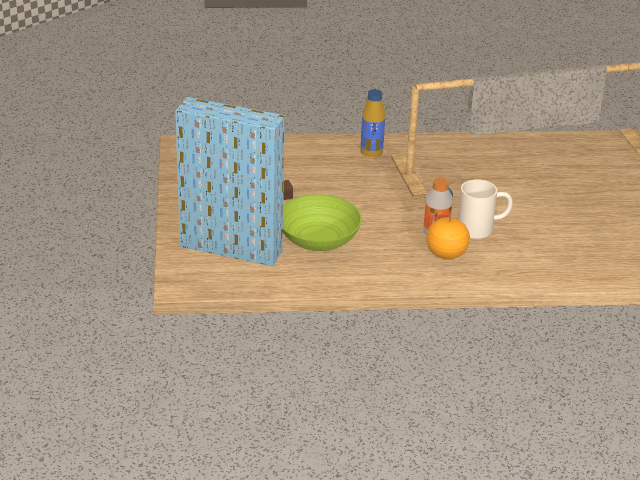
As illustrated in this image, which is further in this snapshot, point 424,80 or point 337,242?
point 424,80

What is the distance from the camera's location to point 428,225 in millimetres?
2723

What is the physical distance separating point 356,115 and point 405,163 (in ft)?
5.987

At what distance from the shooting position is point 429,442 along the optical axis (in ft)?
11.268

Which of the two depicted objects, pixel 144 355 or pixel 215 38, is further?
pixel 215 38

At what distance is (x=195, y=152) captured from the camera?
8.366 ft

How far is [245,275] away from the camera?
8.579 ft

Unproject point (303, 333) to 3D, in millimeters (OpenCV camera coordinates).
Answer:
(-44, 251, 3769)

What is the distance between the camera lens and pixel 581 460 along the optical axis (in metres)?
3.399

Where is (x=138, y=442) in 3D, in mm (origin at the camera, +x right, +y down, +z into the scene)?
(-440, 491, 3404)

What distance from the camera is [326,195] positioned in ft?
9.032

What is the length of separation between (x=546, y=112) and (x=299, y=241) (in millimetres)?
623

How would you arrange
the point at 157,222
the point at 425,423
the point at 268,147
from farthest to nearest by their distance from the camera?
the point at 425,423, the point at 157,222, the point at 268,147

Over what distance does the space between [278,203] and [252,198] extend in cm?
5.2

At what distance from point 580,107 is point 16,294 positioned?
5.695ft

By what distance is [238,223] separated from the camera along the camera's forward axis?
8.558 feet

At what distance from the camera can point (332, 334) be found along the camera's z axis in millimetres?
3769
